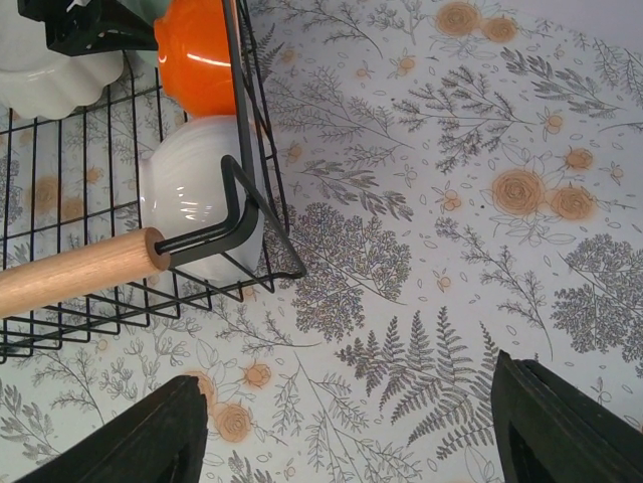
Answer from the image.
How far ahead, along the approach direction, is the white bowl near <43, 83> from the gripper fingers? Tell me briefly.
Estimated 13.4 inches.
Gripper-frame vertical error to the white bowl near <43, 83>? Answer in a sentence.
The white bowl near <43, 83> is 1.5 inches up.
Give the vertical distance between the gripper's pointing direction and the orange bowl near <195, 67> in the hand-mounted camera view. Tell me briefly.
2.1 inches up.
Left of the end effector or right of it, where's the orange bowl near <195, 67>? Answer in a sentence.
It's left for the orange bowl near <195, 67>.
